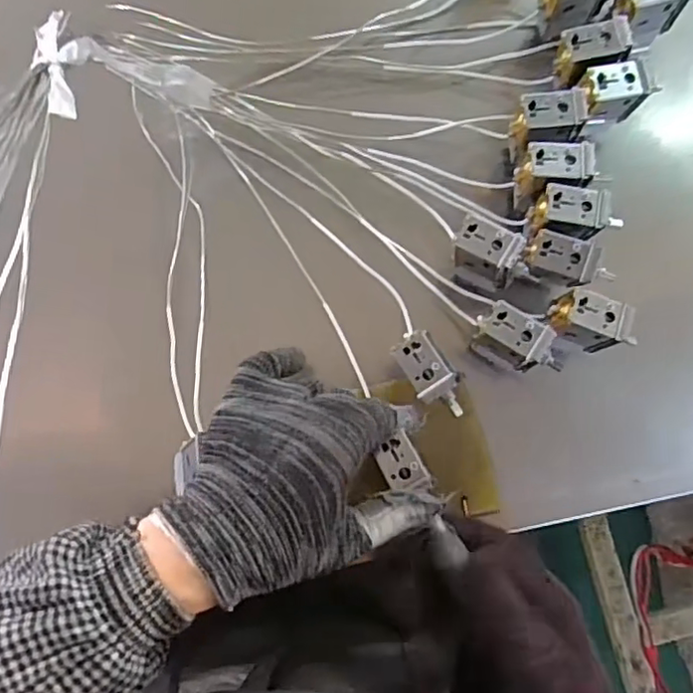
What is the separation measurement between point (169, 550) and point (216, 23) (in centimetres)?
39.9

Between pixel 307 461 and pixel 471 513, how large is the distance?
16.0 cm

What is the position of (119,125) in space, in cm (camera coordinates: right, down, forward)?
(-15.9, -15.4, 43.6)

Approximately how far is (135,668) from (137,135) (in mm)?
344

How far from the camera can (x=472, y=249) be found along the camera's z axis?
368 millimetres

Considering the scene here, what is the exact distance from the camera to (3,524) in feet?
1.398

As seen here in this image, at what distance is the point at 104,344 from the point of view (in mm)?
464

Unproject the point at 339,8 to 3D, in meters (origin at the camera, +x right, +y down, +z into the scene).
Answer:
(-0.006, -0.261, 0.486)

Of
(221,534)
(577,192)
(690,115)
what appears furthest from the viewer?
(690,115)

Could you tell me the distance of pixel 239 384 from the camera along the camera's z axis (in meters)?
0.340

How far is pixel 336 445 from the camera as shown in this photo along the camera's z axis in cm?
29.9

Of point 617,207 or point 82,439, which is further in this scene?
point 617,207

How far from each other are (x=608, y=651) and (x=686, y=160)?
0.862 m

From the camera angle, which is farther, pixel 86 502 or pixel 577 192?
pixel 86 502

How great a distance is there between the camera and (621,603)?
1021 millimetres

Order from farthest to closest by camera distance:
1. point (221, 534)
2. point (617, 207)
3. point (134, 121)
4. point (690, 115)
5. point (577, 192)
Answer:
point (617, 207) → point (690, 115) → point (134, 121) → point (577, 192) → point (221, 534)

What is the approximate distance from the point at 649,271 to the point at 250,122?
1.307 feet

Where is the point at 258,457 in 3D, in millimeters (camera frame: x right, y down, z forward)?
(-44, 55, 302)

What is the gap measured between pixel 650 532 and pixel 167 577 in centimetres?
110.9

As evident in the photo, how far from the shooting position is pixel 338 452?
0.298m

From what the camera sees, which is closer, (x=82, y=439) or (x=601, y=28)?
(x=601, y=28)

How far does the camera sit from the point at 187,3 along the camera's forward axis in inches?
19.00

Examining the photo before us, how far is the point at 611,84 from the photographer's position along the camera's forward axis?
388 mm
